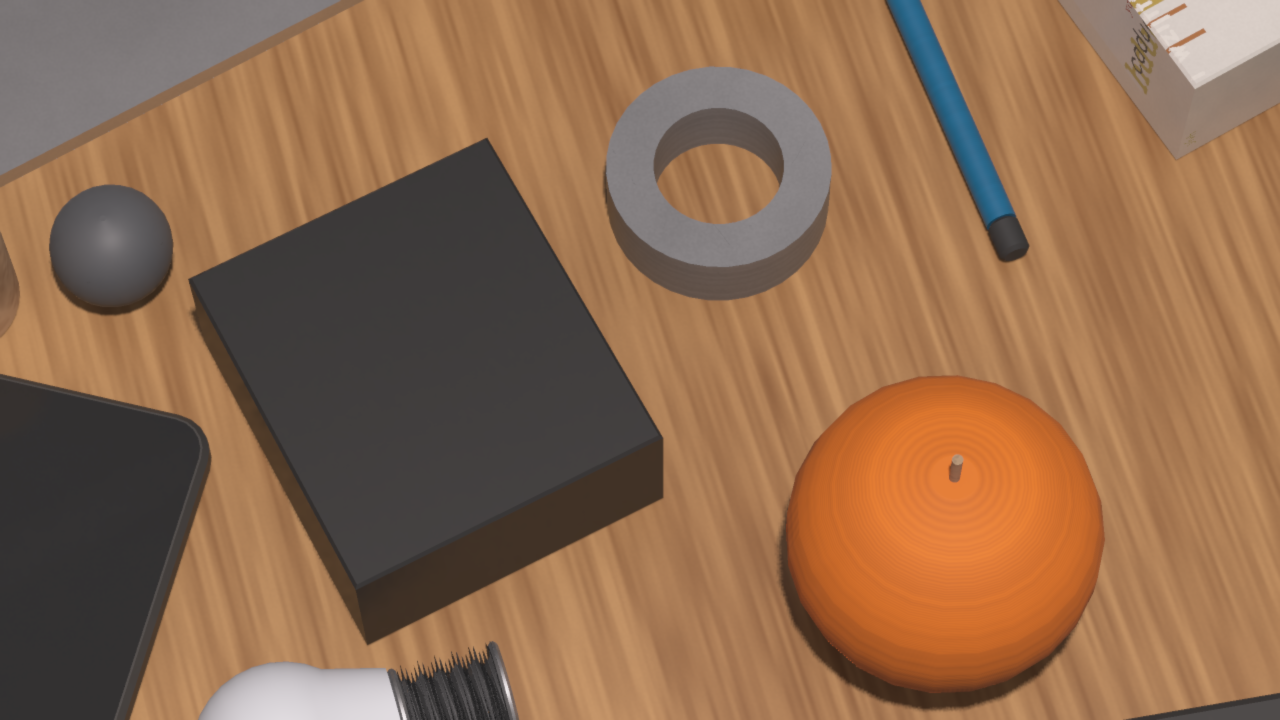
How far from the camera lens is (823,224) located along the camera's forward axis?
0.928 m

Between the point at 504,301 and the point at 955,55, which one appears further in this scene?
the point at 955,55

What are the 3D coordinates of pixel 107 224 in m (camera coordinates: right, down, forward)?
(-0.128, -0.032, 0.901)

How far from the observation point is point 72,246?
0.902 metres

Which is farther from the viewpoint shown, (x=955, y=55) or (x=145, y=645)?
(x=955, y=55)

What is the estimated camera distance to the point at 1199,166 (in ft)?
3.081

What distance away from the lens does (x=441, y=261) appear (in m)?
0.887

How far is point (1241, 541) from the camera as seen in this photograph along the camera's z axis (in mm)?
897

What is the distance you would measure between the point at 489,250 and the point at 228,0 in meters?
0.116

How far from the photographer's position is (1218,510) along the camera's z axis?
0.901 meters

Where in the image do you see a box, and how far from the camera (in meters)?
(429, 389), 0.874 meters

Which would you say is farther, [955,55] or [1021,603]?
[955,55]

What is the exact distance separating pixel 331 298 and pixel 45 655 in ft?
0.351

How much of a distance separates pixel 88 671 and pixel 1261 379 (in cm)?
29.1

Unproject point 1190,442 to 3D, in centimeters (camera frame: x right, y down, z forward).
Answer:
(13.3, 2.0, 90.8)

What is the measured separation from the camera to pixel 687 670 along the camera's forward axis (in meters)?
0.885

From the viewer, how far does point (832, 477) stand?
0.843 m

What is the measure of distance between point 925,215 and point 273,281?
0.543 ft
